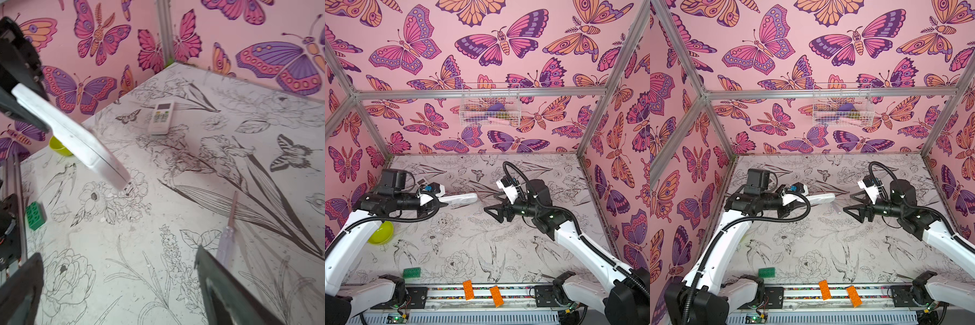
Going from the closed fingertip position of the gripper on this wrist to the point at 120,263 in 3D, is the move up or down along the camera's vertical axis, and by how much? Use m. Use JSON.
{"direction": "down", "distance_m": 0.122}

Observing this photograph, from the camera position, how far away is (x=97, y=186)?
0.44 meters

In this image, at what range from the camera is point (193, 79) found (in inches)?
25.76

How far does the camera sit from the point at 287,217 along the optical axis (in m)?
0.35

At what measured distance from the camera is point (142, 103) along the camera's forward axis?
24.84 inches

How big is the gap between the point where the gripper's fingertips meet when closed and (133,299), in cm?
25.4

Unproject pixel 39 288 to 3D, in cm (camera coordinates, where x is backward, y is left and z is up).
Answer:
(-7.9, 6.0, -5.8)

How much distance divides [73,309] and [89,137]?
32.0 centimetres

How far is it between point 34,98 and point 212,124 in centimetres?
43.8

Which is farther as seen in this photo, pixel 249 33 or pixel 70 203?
pixel 249 33

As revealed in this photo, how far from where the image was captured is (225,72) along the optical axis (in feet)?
2.19

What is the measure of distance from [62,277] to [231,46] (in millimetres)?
718

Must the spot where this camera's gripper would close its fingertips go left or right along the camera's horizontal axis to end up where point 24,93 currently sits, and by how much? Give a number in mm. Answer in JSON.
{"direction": "left", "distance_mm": 105}

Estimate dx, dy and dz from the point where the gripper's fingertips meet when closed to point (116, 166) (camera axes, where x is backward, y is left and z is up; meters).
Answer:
(-0.025, 0.007, 0.046)

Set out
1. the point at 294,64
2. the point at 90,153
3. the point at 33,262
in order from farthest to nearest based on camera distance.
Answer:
the point at 294,64, the point at 90,153, the point at 33,262

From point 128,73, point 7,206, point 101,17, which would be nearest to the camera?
point 7,206

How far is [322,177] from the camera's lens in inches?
15.02

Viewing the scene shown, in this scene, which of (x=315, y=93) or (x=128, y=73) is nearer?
(x=315, y=93)

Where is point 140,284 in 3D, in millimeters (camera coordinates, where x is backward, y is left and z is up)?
(-303, 38, -187)

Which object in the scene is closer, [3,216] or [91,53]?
[3,216]

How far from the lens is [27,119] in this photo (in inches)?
6.31

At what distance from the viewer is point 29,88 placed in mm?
159

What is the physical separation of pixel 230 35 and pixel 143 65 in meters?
0.33

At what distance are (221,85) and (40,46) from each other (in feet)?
1.86

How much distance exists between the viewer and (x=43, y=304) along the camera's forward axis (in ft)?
0.96

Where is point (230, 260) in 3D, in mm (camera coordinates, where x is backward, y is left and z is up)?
(-316, -98, -140)

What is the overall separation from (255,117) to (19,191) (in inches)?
26.14
